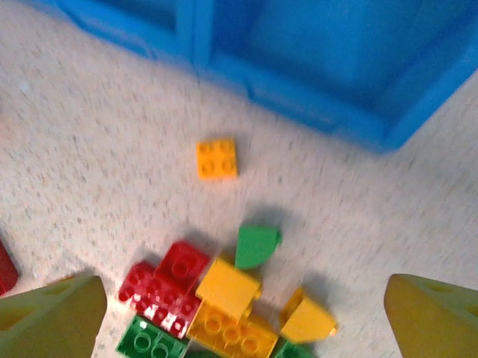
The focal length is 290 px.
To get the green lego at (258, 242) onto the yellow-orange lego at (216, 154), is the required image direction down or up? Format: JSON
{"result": "up"}

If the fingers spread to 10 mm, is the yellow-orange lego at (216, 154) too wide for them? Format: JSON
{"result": true}

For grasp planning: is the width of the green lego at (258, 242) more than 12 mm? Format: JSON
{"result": true}

